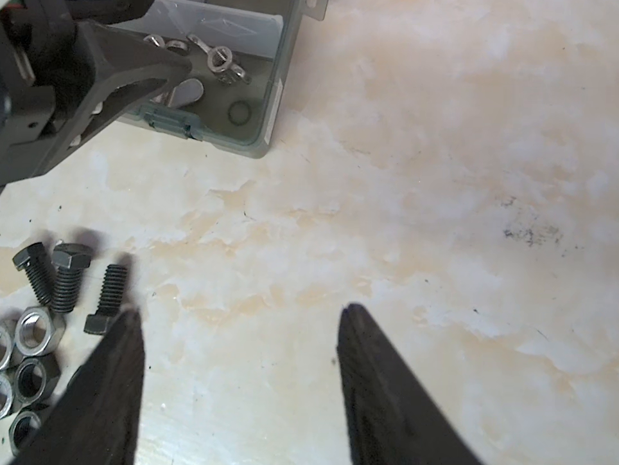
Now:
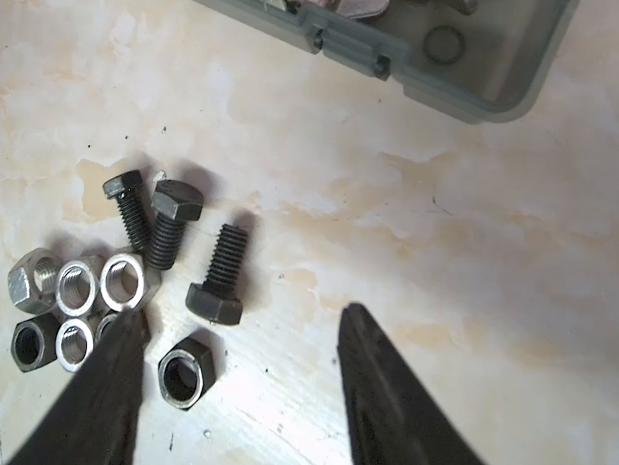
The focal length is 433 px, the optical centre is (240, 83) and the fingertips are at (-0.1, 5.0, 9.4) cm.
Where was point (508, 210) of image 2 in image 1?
[286, 209]
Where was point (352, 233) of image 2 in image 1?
[197, 249]
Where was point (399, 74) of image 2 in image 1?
[200, 135]
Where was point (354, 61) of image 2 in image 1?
[175, 131]
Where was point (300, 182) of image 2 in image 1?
[161, 223]
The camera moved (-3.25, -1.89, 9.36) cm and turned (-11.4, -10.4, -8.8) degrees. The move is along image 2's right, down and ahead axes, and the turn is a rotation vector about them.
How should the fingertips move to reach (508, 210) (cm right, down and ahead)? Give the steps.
Same point in image 1: (286, 209)
Lens distortion: small
Without the rotation = (286, 209) rotated by (11.4, 10.4, 8.8) degrees = (351, 134)
Disparity in x = 351 - 508 = -157 px
Pixels from centre = 351 - 240 = 111 px
Depth = (focal length · move right - pixels from centre · move ahead) / disparity = (433 · (-3.25) - 111 · 9.36) / (-157) = (-1407.25 - 1038.96) / (-157) = -2446.21 / (-157) = 15.6 cm
Right of the camera ≈ 9.7 cm
Down from the camera ≈ 4.3 cm
From the fingertips = (right, down, depth) - fingertips = (9.7, 4.3, 15.6) - (-0.1, 5.0, 9.4) = (9.8, -0.7, 6.2) cm
Would the fingertips close on that exact spot? no
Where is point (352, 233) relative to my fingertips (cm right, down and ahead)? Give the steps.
Same point in image 1: (197, 249)
Lens distortion: small
Without the rotation = (197, 249) rotated by (11.4, 10.4, 8.8) degrees = (259, 153)
Disparity in x = 259 - 352 = -93 px
Pixels from centre = 259 - 240 = 19 px
Depth = (focal length · move right - pixels from centre · move ahead) / disparity = (433 · (-3.25) - 19 · 9.36) / (-93) = (-1407.25 - 177.84) / (-93) = -1585.09 / (-93) = 17.0 cm
Right of the camera ≈ 4.4 cm
Down from the camera ≈ 5.5 cm
From the fingertips = (right, down, depth) - fingertips = (4.4, 5.5, 17.0) - (-0.1, 5.0, 9.4) = (4.5, 0.5, 7.6) cm
Would the fingertips close on that exact spot? no
